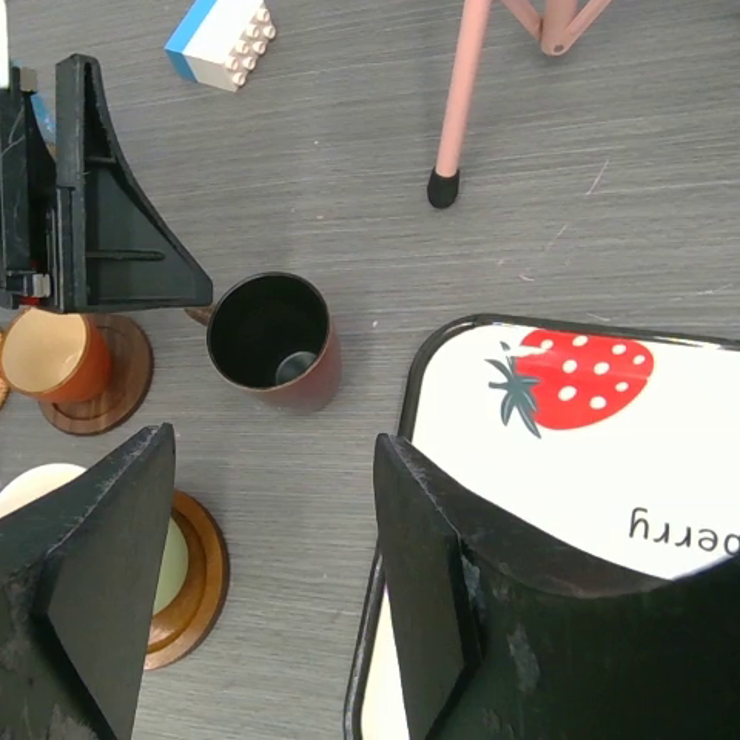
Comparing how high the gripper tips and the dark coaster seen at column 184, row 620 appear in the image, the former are higher.
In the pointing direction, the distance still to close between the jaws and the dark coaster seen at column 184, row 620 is 51 mm.
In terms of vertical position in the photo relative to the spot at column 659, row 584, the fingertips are further up.
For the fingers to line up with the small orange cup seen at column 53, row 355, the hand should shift 139 mm left.
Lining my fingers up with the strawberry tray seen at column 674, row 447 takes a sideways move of 210 mm right.
